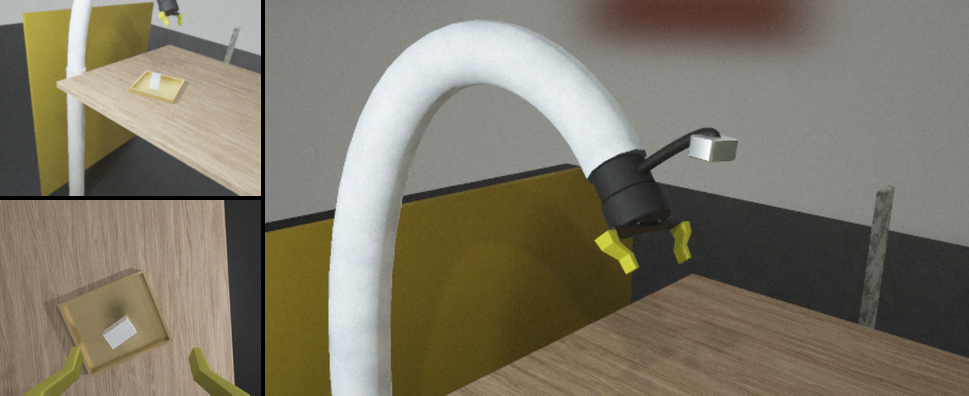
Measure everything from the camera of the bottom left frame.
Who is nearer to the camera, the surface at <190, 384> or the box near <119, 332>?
The box near <119, 332>
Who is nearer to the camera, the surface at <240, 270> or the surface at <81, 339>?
The surface at <81, 339>
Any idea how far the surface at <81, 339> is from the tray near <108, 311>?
10 centimetres
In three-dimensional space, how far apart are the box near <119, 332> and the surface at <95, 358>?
11 centimetres
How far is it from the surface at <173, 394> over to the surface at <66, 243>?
48 centimetres
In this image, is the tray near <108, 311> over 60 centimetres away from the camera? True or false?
False
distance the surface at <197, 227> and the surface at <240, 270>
126 centimetres
